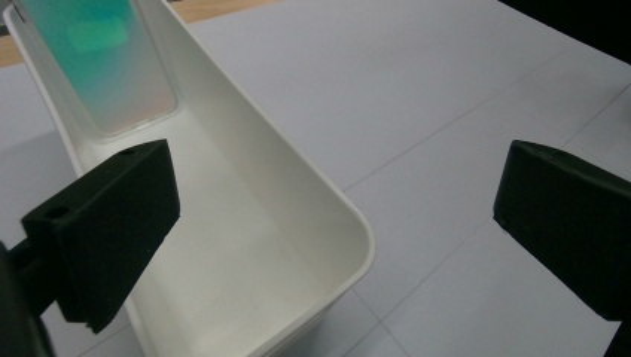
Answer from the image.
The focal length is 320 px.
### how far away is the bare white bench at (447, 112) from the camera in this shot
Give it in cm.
35.4 centimetres

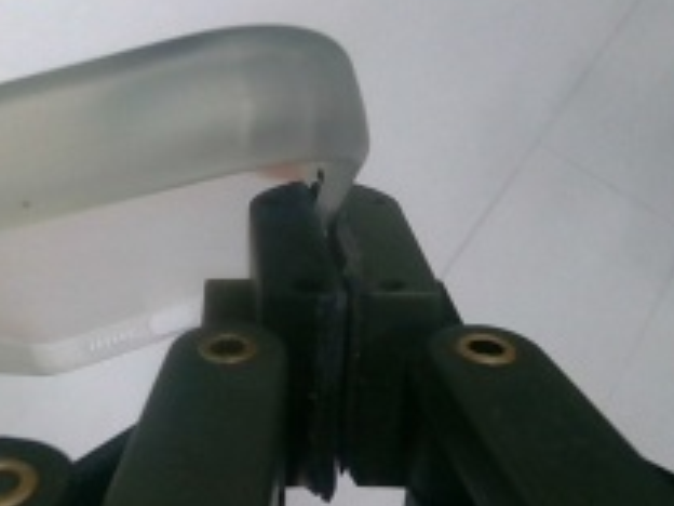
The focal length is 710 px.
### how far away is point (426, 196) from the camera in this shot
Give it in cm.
36.7 centimetres

